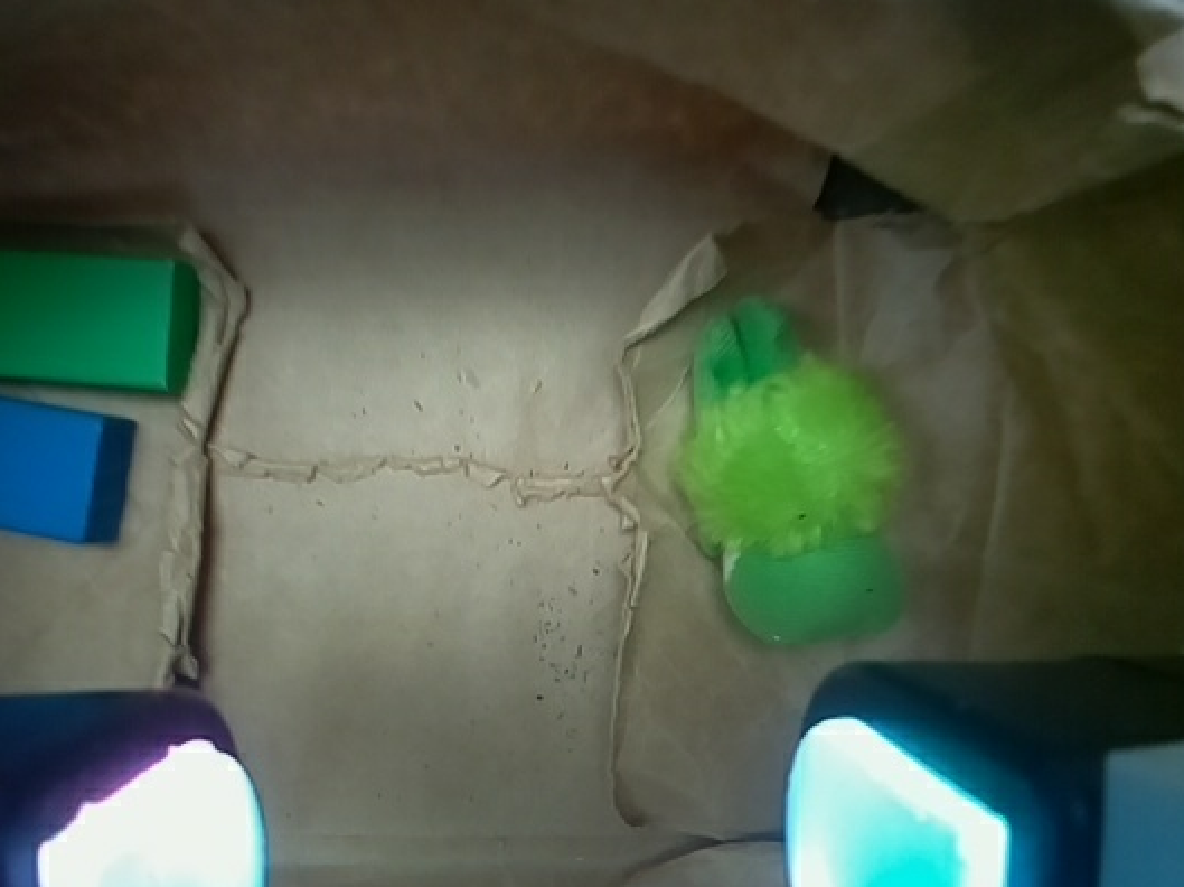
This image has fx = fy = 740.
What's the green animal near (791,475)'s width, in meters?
0.047 m.
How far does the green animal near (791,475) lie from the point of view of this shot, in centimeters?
15.0 cm.
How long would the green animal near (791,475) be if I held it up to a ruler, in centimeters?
7.5 cm.
